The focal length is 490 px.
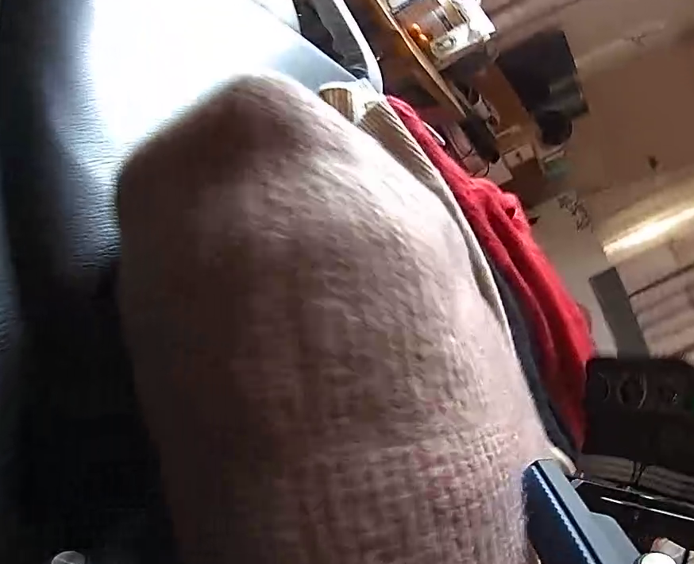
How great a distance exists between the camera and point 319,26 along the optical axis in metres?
0.84

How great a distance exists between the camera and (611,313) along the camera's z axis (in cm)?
255.6

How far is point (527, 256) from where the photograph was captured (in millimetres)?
525

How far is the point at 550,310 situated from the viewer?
0.50 m

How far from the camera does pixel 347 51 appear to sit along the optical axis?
2.586ft
